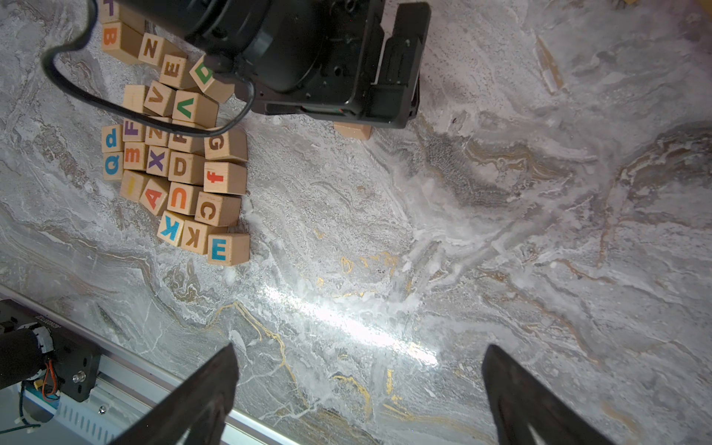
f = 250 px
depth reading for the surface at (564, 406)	64 millimetres
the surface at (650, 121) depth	202 millimetres
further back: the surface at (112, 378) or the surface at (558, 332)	The surface at (112, 378)
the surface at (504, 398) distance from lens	80 millimetres
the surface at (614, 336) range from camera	207 millimetres
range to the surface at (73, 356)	331 millimetres
